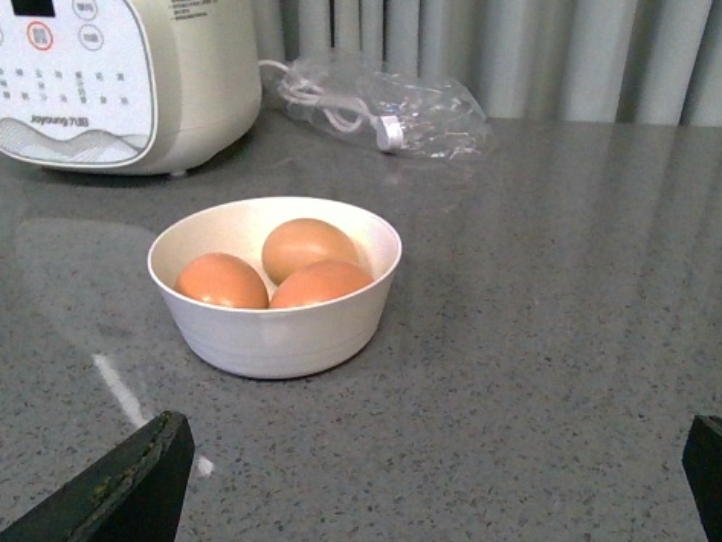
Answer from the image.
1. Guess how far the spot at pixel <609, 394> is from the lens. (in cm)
Roughly 27.0 centimetres
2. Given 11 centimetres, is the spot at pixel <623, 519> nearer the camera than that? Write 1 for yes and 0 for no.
0
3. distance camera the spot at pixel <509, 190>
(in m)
Roughly 0.496 metres
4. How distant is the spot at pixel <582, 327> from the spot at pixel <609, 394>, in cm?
Roughly 5.5 centimetres
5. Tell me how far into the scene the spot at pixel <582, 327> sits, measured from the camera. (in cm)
Roughly 31.8 centimetres
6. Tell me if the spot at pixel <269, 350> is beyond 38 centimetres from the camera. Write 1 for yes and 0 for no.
0
